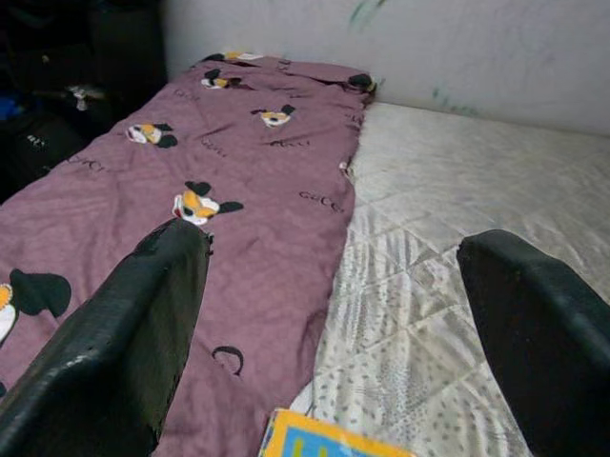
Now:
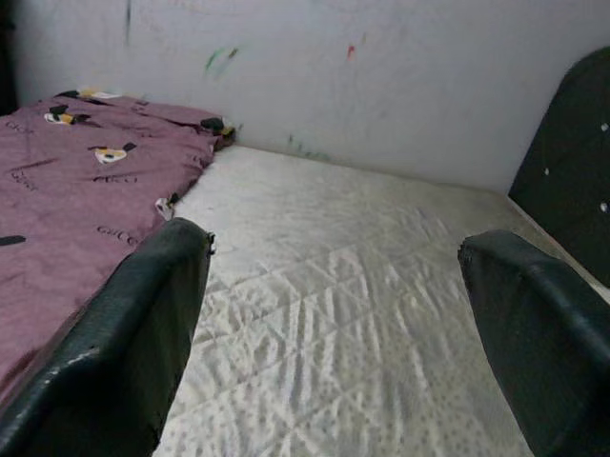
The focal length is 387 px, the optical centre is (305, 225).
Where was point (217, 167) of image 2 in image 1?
[369, 126]
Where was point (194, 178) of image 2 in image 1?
[357, 139]
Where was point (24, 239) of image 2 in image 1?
[241, 205]
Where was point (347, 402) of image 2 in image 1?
out of view
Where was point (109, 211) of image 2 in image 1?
[301, 176]
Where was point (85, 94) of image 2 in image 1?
[230, 57]
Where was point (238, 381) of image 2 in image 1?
hidden
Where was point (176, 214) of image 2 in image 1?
[357, 177]
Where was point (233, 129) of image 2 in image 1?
[375, 85]
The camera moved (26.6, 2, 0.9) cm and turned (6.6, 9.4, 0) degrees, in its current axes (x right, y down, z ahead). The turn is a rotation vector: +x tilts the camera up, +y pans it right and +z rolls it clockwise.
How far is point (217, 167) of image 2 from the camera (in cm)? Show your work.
In image 1: (369, 126)
Lens distortion: small
With the camera's turn undone = (369, 126) rotated by (-6.6, -9.4, 0) degrees = (304, 173)
Parallax in x = 304 − 217 = 87 px
Pixels from centre = 304 − 305 = -1 px
Depth = (focal length × move right − pixels from centre × move ahead) / parallax = (387 × 26.6 − (-1) × 0.9) / 87 = (10294.2 − (-0.9)) / 87 = 10295.1 / 87 = 118.3 cm
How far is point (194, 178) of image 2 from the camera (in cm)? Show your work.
In image 1: (357, 139)
Lens distortion: small
With the camera's turn undone = (357, 139) rotated by (-6.6, -9.4, 0) degrees = (293, 185)
Parallax in x = 293 − 194 = 99 px
Pixels from centre = 293 − 305 = -12 px
Depth = (focal length × move right − pixels from centre × move ahead) / parallax = (387 × 26.6 − (-12) × 0.9) / 99 = (10294.2 − (-10.8)) / 99 = 10305 / 99 = 104.1 cm
